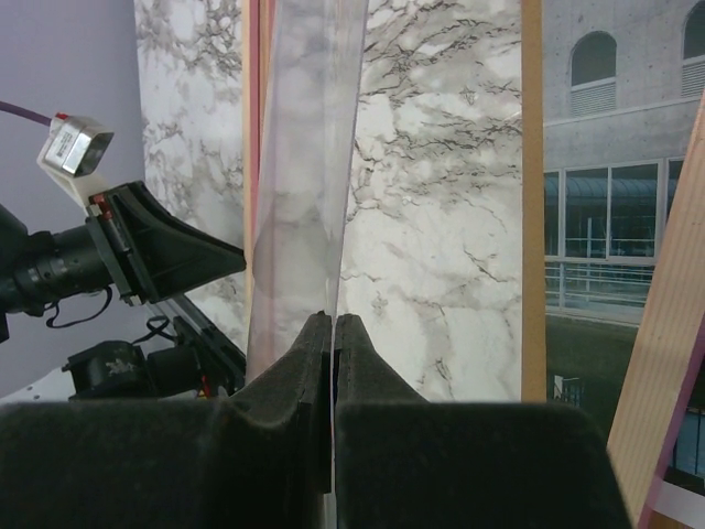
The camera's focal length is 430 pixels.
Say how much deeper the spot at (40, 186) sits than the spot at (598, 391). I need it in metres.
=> About 0.468 m.
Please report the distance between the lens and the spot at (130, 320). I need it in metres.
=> About 0.802 m.
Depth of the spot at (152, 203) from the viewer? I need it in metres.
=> About 0.394 m.
